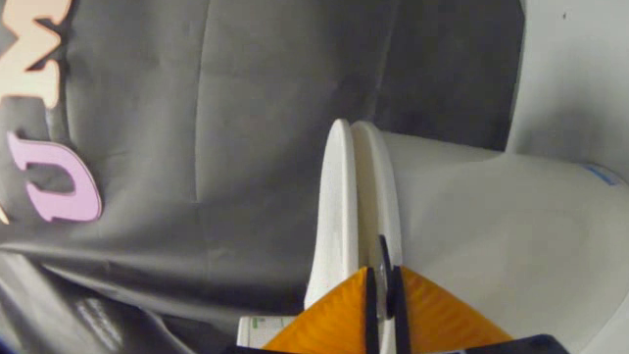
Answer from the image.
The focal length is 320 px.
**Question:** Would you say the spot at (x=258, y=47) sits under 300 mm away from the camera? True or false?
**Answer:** False.

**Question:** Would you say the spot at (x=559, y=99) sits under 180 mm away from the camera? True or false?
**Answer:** False.

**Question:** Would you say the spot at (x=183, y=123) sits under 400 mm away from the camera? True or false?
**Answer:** False.

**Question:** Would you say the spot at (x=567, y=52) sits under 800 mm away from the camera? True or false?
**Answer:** True.

